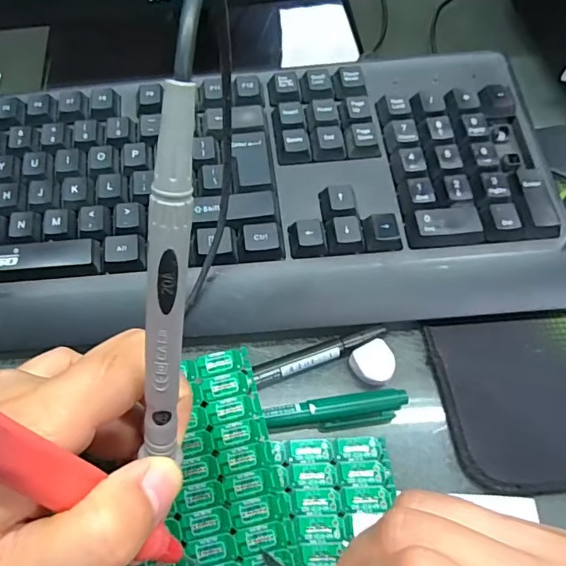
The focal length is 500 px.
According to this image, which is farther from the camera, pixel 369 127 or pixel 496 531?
pixel 369 127

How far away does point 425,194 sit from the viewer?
0.902 ft

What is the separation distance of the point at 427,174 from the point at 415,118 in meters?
0.038

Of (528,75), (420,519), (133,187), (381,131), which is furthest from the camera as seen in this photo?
(528,75)

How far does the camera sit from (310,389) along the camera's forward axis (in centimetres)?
25.6

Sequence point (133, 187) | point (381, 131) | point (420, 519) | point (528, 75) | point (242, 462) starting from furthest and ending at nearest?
point (528, 75) → point (381, 131) → point (133, 187) → point (242, 462) → point (420, 519)

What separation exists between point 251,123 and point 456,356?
16.4 centimetres

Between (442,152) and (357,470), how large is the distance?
17.3cm

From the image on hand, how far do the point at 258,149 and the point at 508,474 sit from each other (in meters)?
0.198

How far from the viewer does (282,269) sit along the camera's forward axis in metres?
0.259

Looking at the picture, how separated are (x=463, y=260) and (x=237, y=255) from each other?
0.114 meters

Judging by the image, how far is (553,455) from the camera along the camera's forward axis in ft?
0.818

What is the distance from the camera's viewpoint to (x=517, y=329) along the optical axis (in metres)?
0.277

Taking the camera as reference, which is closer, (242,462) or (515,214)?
(242,462)

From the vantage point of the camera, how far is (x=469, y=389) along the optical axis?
26.0cm

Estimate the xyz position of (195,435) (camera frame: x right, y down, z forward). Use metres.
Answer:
(-0.038, 0.063, 0.202)

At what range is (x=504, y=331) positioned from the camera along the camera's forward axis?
0.904 ft

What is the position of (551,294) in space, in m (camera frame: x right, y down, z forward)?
(0.129, 0.006, 0.275)

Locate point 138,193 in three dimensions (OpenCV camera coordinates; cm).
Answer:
(-8.0, -4.9, 26.1)

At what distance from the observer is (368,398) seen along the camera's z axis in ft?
0.807

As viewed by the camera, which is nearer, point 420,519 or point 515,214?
point 420,519

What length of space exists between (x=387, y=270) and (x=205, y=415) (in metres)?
0.122

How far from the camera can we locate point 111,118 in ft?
0.908
